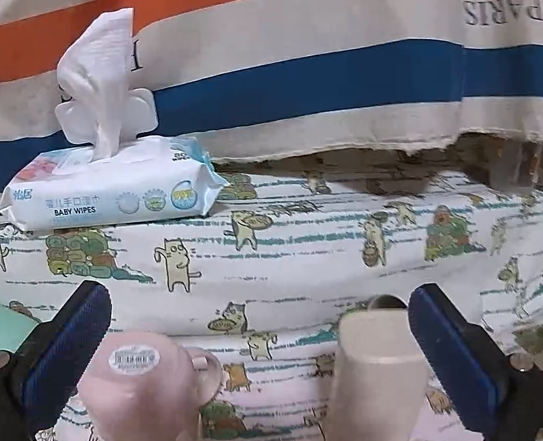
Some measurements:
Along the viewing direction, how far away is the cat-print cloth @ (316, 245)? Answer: 34.3 centimeters
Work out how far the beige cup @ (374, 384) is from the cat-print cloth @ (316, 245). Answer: 16.6 centimeters
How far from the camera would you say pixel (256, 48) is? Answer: 33.7 centimeters
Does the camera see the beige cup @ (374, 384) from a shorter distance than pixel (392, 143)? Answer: Yep
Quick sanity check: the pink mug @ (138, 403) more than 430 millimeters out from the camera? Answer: Nope
